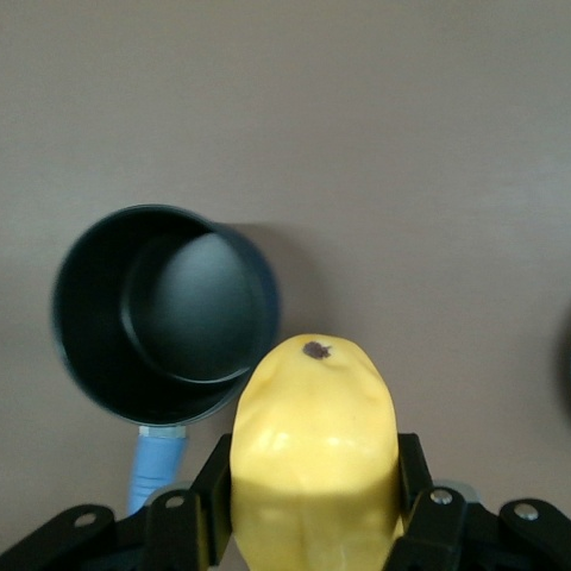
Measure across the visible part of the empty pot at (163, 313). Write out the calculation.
Real size ≈ 16.9 cm
Edges: (92, 398), (226, 227)
Size in the image = sqrt((226 - 92)^2 + (398 - 227)^2) = 217 px
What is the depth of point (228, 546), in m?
0.250
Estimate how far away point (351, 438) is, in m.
0.119
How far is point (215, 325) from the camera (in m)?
0.424
